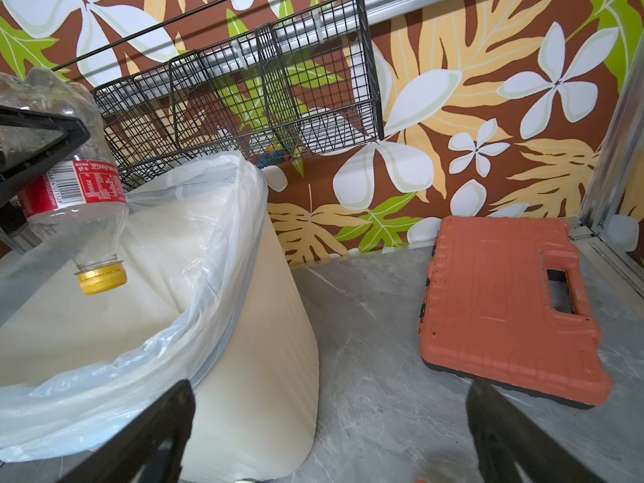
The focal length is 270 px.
The range from the camera to the orange-red tool case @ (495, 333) is 33.8 centimetres.
For alignment with the orange-red tool case, the direction of travel is right.
